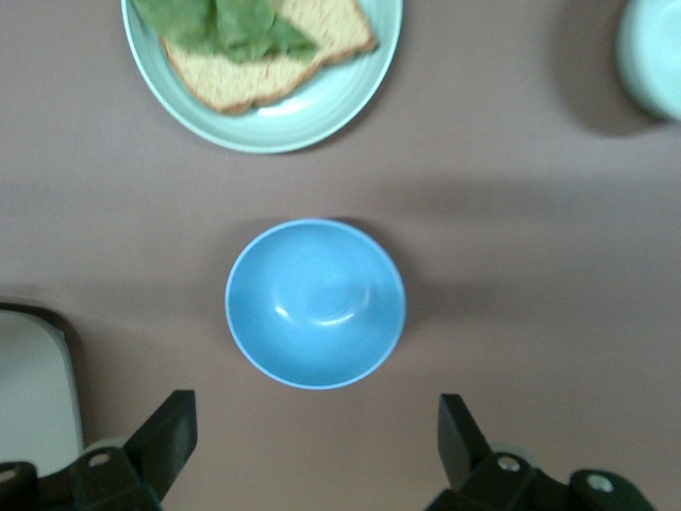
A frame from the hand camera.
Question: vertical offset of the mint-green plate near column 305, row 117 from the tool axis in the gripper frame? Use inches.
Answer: 6.3 in up

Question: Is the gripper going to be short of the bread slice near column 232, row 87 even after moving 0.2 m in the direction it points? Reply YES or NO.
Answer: NO

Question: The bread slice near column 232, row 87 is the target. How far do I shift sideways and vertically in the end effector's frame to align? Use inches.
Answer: 2.9 in to the left, 7.0 in up

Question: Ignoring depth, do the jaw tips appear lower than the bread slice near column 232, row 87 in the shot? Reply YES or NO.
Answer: YES

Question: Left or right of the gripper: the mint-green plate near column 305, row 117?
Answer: left

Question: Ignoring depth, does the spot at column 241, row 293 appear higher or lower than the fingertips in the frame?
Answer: higher

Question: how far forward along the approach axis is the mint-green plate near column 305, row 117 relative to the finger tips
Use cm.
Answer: about 17.3 cm

